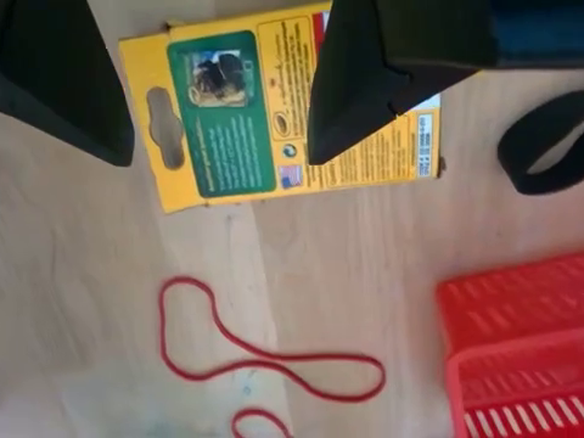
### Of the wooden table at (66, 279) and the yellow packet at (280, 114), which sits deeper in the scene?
wooden table

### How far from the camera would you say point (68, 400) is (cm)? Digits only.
24.3

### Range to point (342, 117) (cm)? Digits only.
7.6

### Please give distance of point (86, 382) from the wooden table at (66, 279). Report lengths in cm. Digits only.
7.8

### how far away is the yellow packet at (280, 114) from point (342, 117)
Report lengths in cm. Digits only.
8.5

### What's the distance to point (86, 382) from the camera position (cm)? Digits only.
23.6

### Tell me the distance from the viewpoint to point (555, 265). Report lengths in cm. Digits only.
18.9

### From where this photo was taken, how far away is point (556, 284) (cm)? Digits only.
17.6

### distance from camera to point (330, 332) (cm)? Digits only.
22.2

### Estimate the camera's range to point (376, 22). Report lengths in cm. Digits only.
6.1

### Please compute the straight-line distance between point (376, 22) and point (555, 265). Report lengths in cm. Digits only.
17.5

